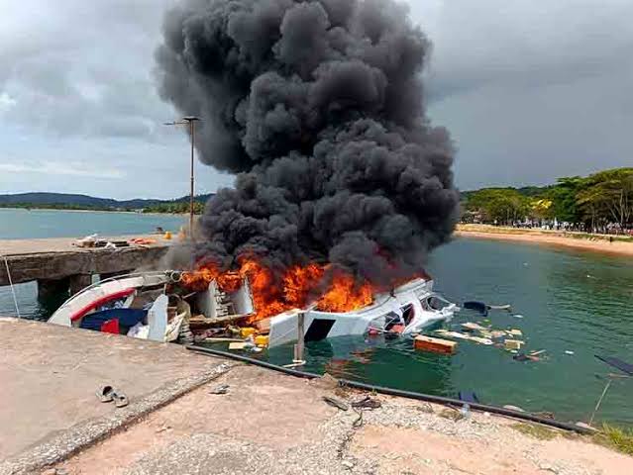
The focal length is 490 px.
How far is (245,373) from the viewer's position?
390 inches

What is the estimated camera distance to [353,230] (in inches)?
935

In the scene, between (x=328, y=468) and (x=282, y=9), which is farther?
(x=282, y=9)

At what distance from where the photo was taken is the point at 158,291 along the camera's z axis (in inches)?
805

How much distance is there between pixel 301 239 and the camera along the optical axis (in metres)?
25.3

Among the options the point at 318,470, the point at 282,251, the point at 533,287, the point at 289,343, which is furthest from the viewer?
the point at 533,287

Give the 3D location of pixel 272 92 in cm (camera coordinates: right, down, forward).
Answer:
(-232, -773, 2622)

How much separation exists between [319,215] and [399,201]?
4396 mm

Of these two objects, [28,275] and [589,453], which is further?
[28,275]

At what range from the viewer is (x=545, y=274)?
46.3m

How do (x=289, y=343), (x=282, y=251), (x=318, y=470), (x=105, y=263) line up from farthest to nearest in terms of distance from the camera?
(x=105, y=263)
(x=282, y=251)
(x=289, y=343)
(x=318, y=470)

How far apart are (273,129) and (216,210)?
5509mm

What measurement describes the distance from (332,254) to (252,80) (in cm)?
1331

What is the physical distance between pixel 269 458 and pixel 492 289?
33500 mm

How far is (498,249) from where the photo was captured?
76.4 m

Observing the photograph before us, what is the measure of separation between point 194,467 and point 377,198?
61.0ft

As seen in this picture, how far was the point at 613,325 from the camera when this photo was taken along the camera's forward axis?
25594mm

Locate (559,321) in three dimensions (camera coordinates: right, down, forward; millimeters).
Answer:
(12915, 4455, 26188)

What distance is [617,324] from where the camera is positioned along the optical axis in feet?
84.9

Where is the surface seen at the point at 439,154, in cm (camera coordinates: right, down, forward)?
(702, -472, 2811)

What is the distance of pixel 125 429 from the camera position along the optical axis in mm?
7457

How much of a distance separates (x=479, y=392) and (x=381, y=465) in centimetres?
987

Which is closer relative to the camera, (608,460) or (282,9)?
(608,460)
